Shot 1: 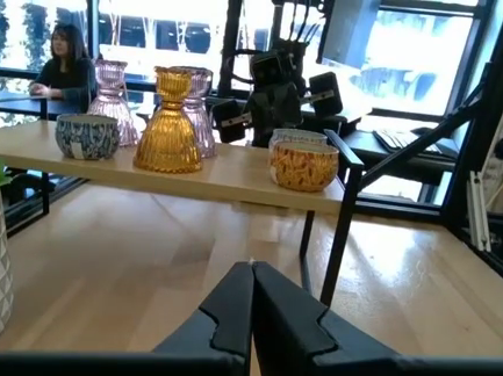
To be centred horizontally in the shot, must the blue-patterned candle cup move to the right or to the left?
right
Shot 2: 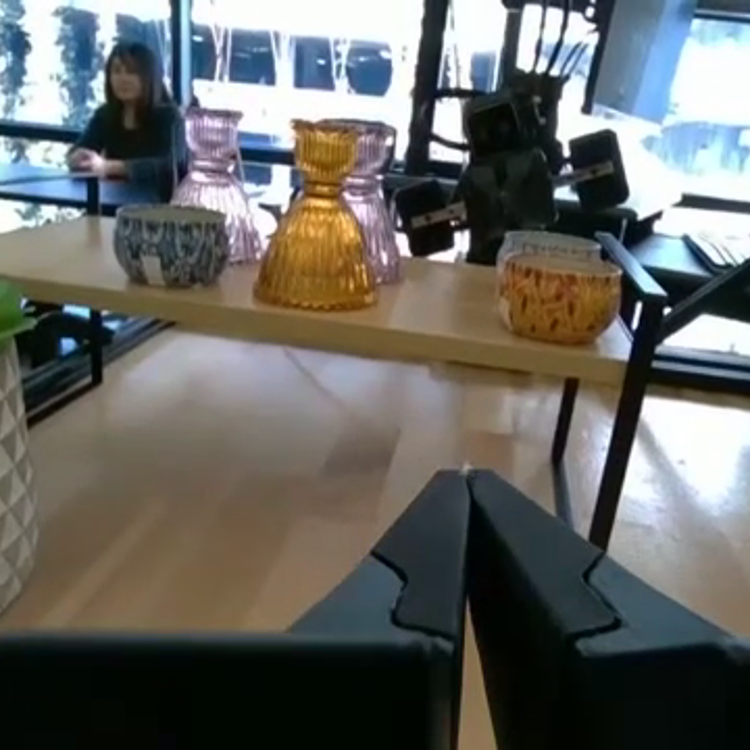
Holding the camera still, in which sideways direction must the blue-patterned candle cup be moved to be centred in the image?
right
